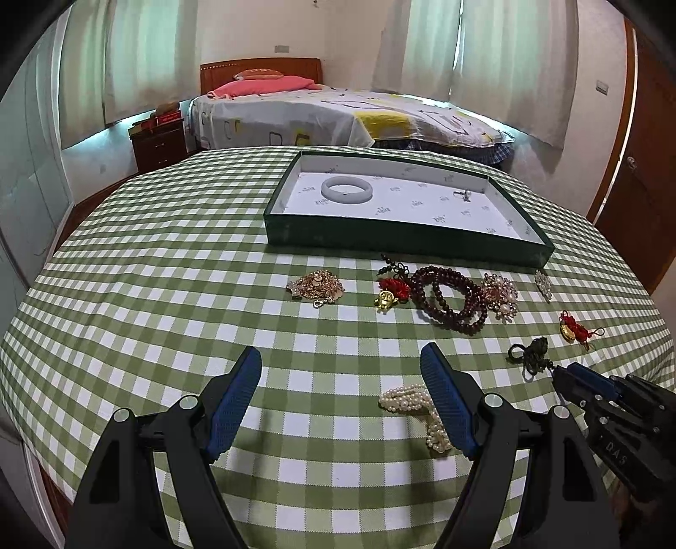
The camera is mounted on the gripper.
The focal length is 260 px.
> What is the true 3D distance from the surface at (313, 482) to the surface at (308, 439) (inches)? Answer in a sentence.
The direct distance between the surface at (313, 482) and the surface at (308, 439) works out to 1.0 in.
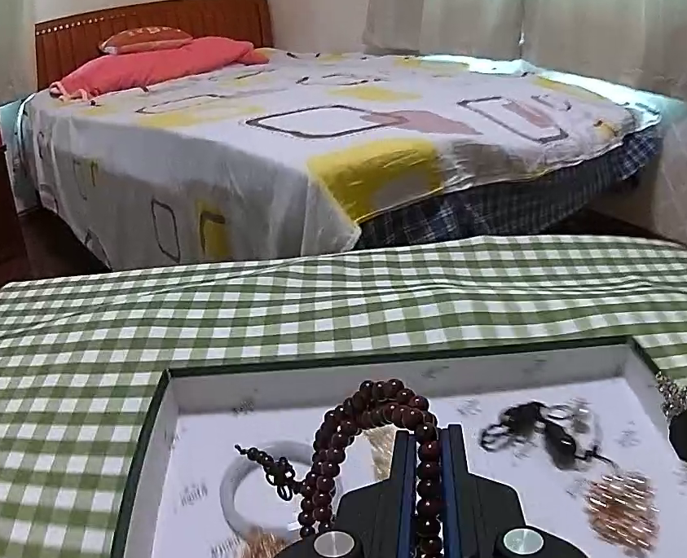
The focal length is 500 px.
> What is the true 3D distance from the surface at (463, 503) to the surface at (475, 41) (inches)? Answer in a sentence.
The direct distance between the surface at (463, 503) and the surface at (475, 41) works out to 77.1 in.
